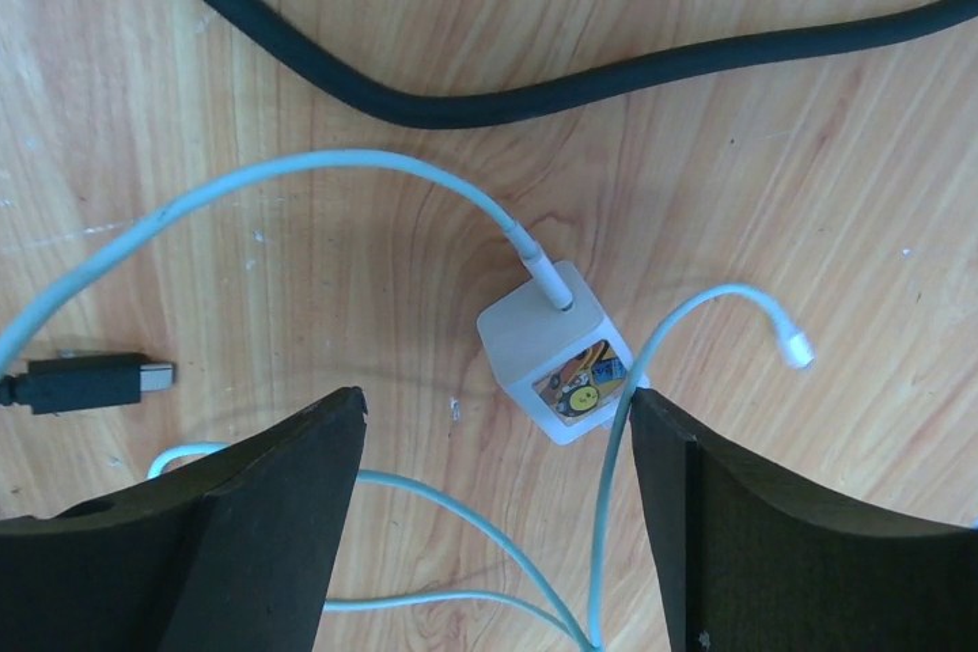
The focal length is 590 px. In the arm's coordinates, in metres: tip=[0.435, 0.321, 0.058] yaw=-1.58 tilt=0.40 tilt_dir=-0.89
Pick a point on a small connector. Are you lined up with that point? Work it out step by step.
Small connector: at (94, 381)
Spot straight below the gripper: (468, 335)
Gap right in the picture ≈ -0.094 m
Gap up in the picture ≈ 0.009 m, ignoring height (the point only appears below the landing spot because of the viewpoint)
Picture right, in the arm's axes = (cos(yaw), sin(yaw)) = (cos(-1.58), sin(-1.58)) = (-0.009, -1.000)
Picture up, in the arm's axes = (-sin(yaw), cos(yaw)) = (1.000, -0.009)
Move = gap right × picture right + gap up × picture up = -0.094 × (-0.009, -1.000) + 0.009 × (1.000, -0.009) = (0.010, 0.094) m
Goal = tip + move = (0.435, 0.321) + (0.010, 0.094) = (0.445, 0.415) m
Distance to move = √(0.010² + 0.094²) = 0.095 m
Lined up (within 0.02 m)? 0.095 ≥ 0.02, so no
